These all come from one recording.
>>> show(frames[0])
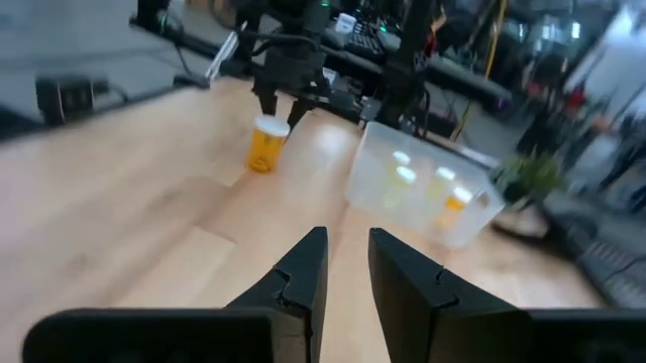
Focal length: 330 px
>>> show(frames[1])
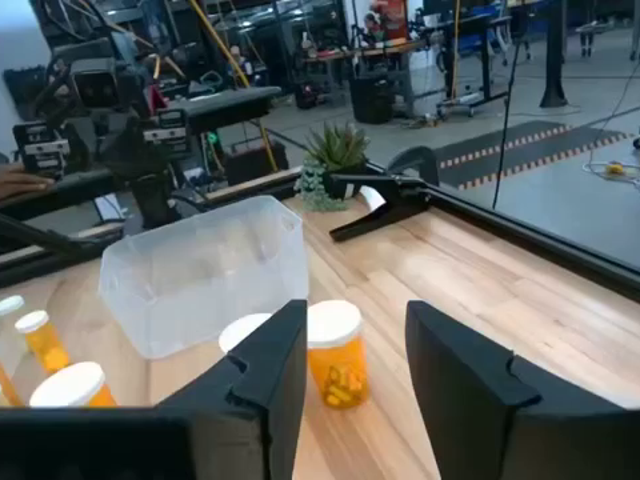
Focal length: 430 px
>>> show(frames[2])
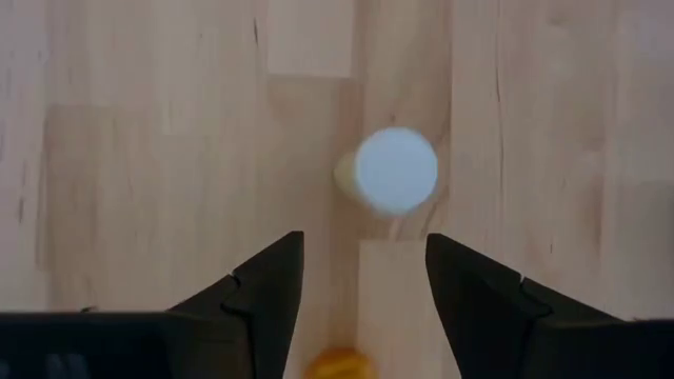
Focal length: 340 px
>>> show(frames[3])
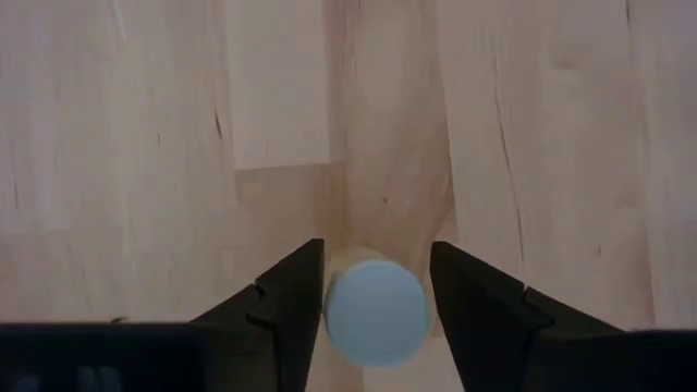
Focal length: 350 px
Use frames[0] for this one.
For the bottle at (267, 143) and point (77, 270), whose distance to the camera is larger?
The bottle at (267, 143).
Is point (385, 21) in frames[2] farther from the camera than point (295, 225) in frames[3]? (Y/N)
Y.
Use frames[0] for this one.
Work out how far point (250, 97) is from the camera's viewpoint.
64.6cm.
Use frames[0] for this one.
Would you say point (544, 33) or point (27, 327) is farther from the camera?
Point (544, 33).
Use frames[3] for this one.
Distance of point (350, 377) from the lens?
14.8cm.
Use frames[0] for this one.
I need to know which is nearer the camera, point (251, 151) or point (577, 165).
Point (251, 151).
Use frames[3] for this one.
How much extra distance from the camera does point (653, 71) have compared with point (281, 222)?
2.5cm.
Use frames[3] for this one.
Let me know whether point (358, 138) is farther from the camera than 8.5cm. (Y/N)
Y.
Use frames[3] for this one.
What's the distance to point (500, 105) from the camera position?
15.9cm.
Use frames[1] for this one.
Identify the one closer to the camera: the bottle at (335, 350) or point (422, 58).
The bottle at (335, 350).
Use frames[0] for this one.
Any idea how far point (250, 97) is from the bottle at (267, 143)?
27.8cm.
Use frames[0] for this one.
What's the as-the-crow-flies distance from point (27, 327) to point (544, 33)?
515.4cm.
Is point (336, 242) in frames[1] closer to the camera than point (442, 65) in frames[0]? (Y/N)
Y.
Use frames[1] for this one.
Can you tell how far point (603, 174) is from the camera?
242.4cm.
